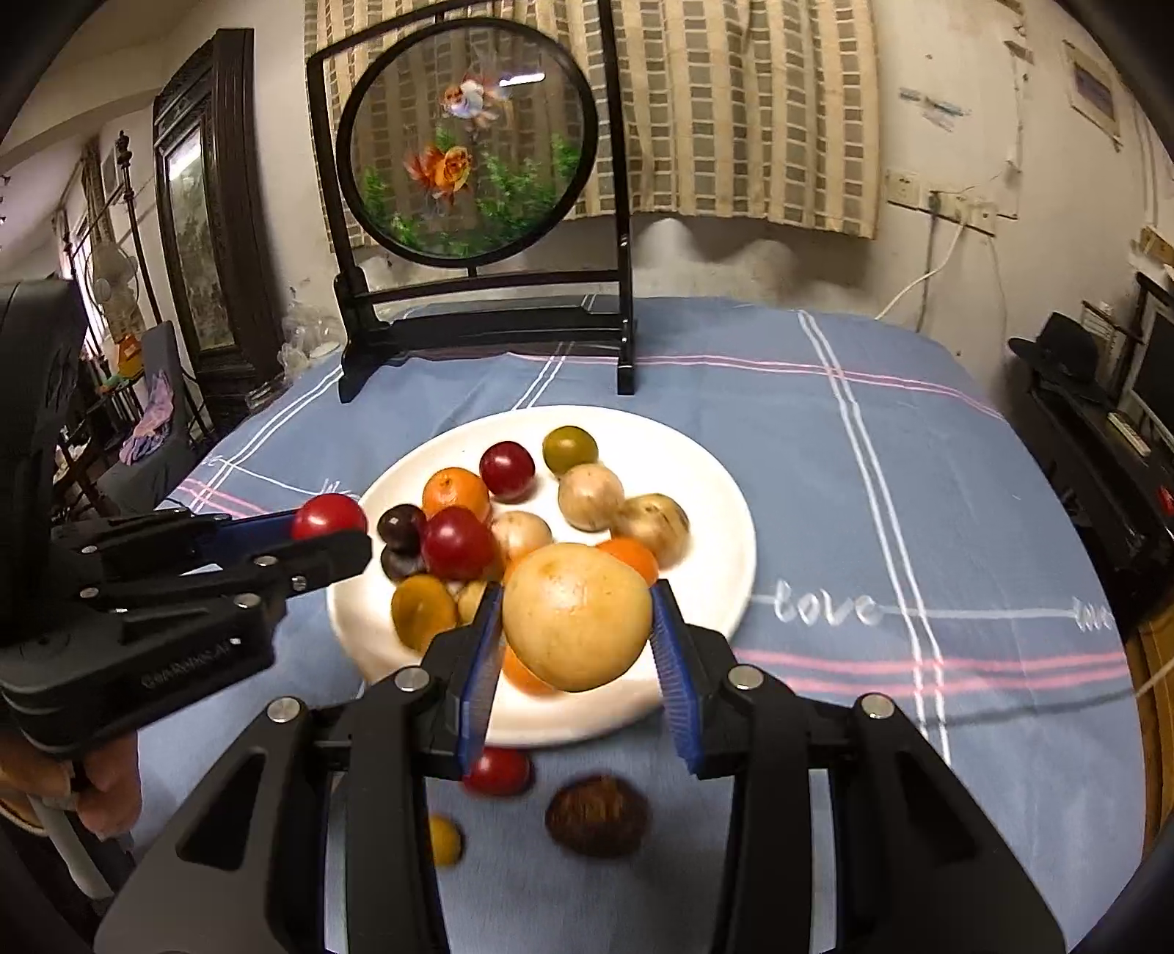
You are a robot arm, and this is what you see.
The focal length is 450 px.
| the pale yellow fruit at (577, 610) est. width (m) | 0.037 |
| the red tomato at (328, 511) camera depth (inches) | 6.0 |
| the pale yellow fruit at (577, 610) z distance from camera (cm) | 10.1 |
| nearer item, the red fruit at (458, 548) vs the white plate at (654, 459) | red fruit |
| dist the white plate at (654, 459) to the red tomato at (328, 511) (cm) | 22.2 |
